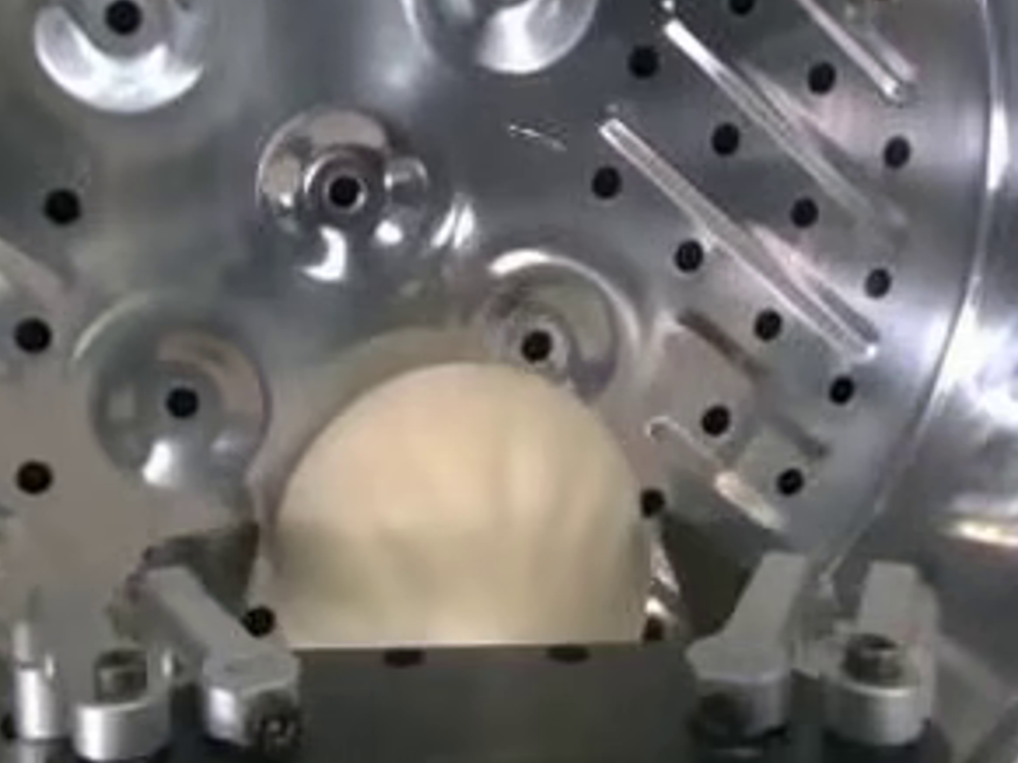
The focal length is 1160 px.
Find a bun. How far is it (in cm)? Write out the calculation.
Position in the image: (453, 516)
Opposite edges: (281, 504), (638, 504)
Apparent span = 638 - 281 = 357 px
Actual span ≈ 7.3 cm
Distance = focal length × actual span / apparent span = 1160 × 7.3 / 357 = 23.7 cm
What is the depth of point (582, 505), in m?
0.23
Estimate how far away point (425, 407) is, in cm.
23.5
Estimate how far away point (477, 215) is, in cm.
23.0
